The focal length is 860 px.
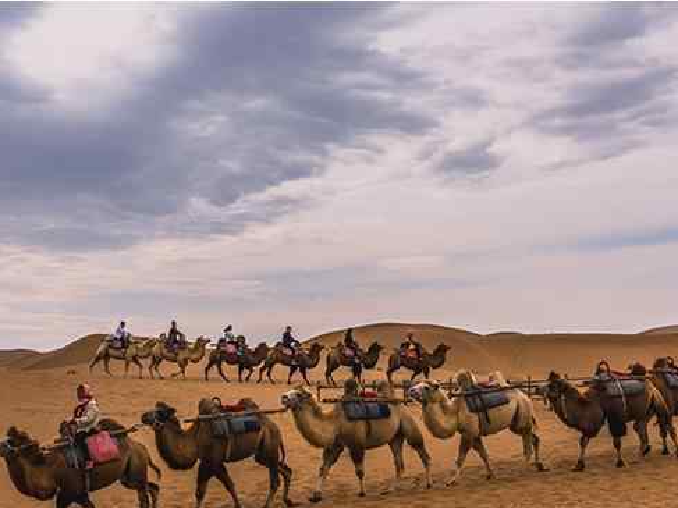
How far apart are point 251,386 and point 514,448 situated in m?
14.8

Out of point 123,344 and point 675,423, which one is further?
point 123,344

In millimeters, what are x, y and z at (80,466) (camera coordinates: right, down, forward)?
(-3709, 3053, 12296)

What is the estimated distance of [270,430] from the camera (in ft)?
47.5

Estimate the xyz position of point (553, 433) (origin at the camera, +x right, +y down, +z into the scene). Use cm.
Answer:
(592, 496, 2352)

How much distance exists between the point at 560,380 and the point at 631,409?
1737 mm

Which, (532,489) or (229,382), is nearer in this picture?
(532,489)

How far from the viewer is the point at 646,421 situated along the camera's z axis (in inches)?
698

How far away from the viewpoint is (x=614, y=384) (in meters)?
17.0

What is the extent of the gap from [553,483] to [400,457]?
2.79m

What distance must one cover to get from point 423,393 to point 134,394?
15896 mm

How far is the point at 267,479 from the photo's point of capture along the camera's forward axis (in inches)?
689

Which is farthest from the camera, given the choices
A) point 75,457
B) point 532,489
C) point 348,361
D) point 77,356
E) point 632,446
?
point 77,356

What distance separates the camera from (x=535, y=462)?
17078 mm

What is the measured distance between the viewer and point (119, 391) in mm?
29312

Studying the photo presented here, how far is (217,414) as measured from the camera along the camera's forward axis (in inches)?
560

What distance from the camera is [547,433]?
23462 millimetres

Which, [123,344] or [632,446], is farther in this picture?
[123,344]

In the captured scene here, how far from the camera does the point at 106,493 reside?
54.0ft

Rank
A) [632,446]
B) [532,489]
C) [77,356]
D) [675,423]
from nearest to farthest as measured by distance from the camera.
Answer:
1. [532,489]
2. [632,446]
3. [675,423]
4. [77,356]

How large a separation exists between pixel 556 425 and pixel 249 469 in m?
10.6

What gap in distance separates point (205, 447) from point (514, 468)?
691cm

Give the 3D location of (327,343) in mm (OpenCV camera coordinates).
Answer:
(-1018, 8168, 78330)
